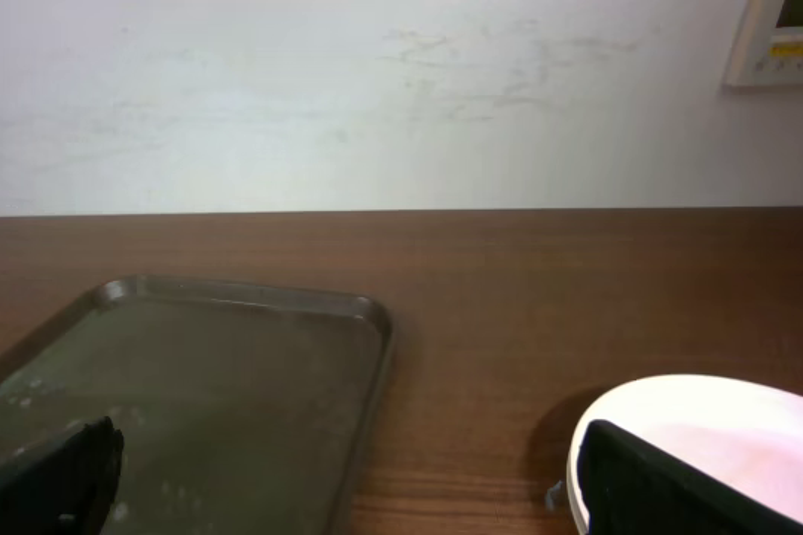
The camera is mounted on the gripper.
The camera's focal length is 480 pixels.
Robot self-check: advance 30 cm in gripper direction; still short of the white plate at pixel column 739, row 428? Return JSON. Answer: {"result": false}
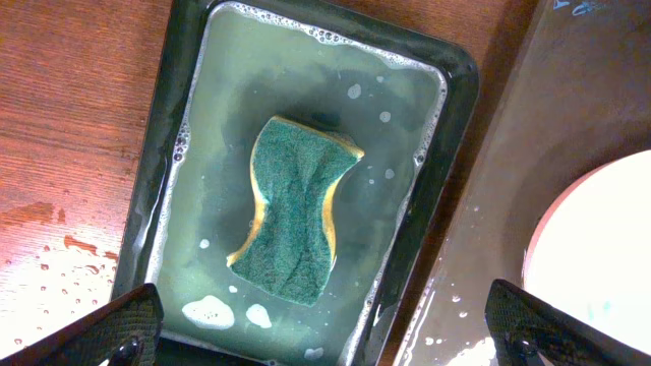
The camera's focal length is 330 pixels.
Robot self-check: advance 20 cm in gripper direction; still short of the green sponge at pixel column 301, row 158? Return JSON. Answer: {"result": false}
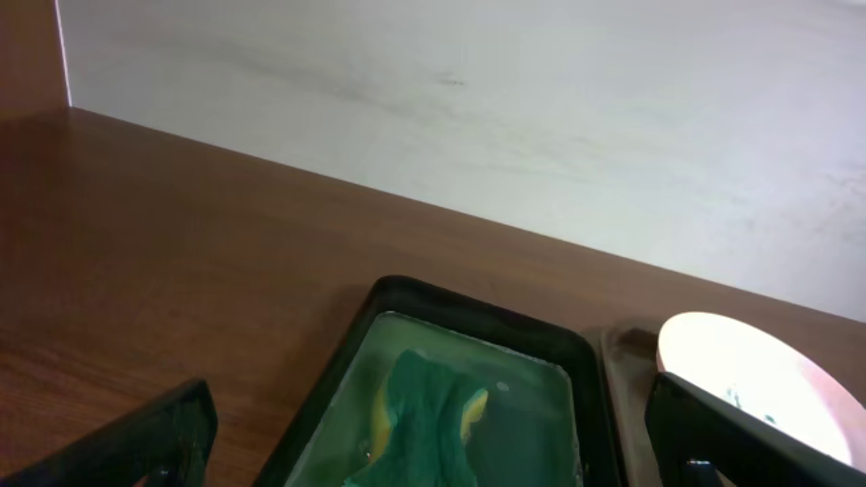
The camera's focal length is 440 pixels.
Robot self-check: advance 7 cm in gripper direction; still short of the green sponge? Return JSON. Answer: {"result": true}
